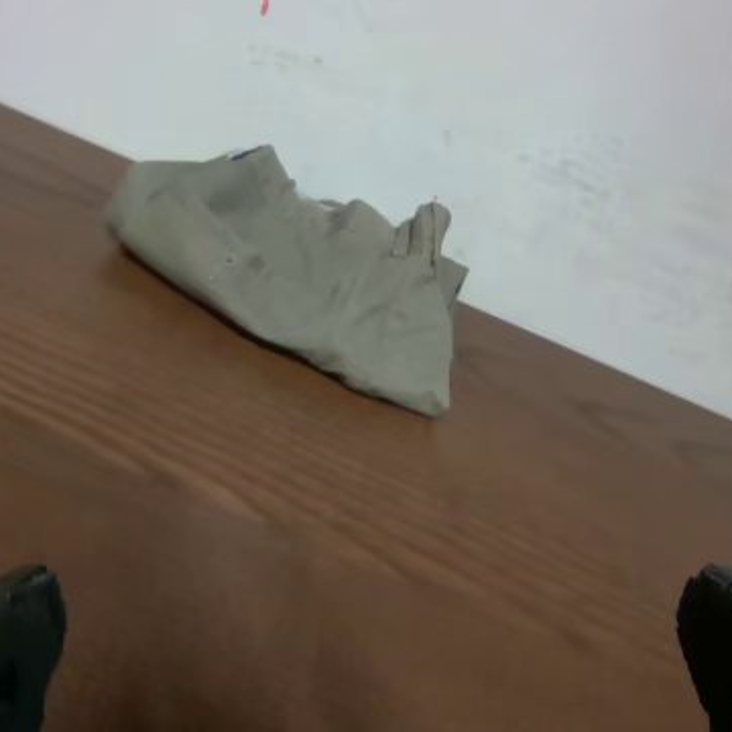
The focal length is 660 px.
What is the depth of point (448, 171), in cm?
57.6
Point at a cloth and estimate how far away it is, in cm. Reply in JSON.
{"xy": [334, 281], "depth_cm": 46.3}
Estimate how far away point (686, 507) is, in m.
0.483
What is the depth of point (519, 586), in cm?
35.6
